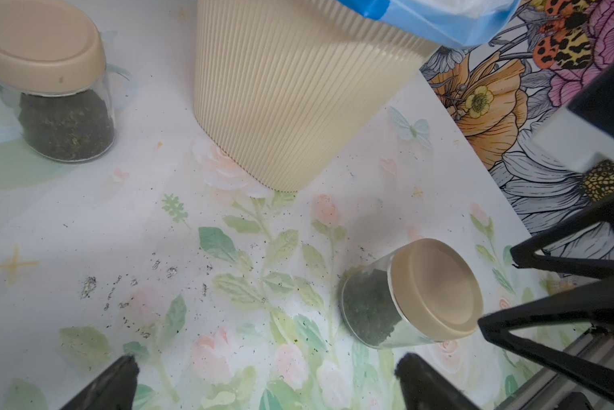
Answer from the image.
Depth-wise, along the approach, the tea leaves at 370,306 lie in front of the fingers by 0.142 m.
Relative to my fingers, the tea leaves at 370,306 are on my right.
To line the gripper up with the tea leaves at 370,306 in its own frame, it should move 0.098 m right and 0.108 m down.
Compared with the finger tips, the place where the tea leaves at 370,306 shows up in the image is higher.
